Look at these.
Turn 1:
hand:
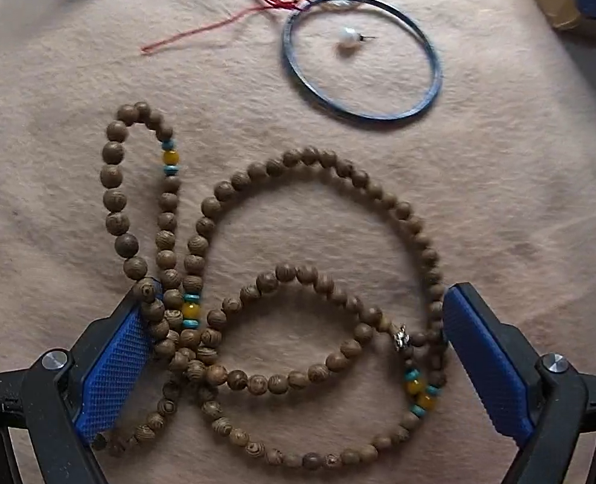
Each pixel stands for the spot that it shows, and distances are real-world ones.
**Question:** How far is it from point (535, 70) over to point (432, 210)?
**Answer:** about 4.5in

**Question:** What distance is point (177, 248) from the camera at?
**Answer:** about 4.8in

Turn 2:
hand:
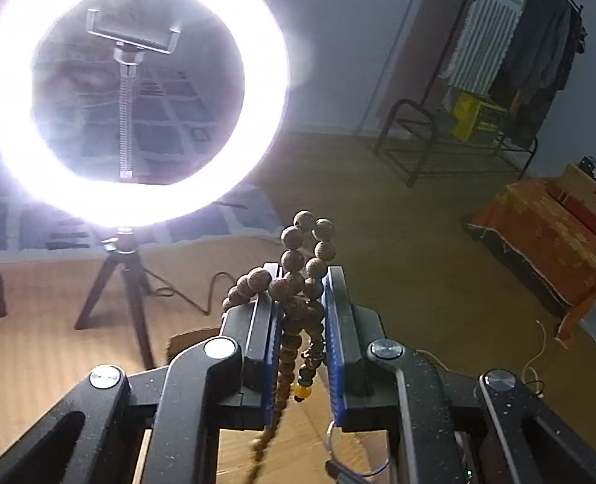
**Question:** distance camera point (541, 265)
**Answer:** about 53.9in

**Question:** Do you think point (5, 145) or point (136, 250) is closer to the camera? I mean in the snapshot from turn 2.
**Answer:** point (5, 145)

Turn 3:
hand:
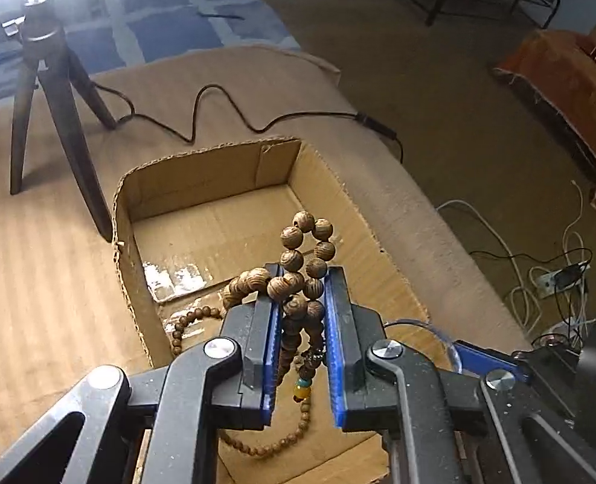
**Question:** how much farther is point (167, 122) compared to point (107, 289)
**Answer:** about 3.7in

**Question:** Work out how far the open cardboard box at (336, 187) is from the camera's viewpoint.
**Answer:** about 11.8in

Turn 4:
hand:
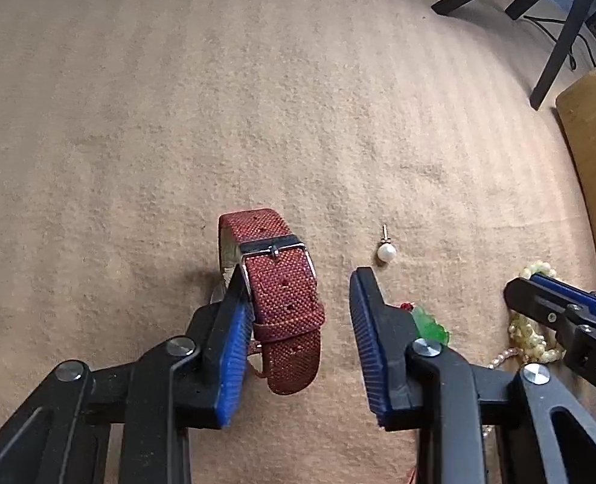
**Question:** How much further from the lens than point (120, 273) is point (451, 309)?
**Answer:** about 1.5in

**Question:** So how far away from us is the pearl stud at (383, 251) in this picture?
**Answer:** about 6.7in

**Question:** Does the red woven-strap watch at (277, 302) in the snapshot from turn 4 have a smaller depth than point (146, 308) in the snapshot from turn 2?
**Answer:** yes

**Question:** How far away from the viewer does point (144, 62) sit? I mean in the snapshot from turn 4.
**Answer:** about 6.4in

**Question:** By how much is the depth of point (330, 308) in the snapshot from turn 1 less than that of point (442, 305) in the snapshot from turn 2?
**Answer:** 43.1in

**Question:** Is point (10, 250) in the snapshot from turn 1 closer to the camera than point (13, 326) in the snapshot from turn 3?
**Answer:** yes

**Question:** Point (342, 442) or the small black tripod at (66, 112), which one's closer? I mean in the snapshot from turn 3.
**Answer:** the small black tripod at (66, 112)

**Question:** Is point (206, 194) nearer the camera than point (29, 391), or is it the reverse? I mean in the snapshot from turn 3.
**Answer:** point (29, 391)

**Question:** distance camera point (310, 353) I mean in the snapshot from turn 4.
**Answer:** about 4.2in

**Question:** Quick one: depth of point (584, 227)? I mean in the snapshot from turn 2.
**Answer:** about 55.5in

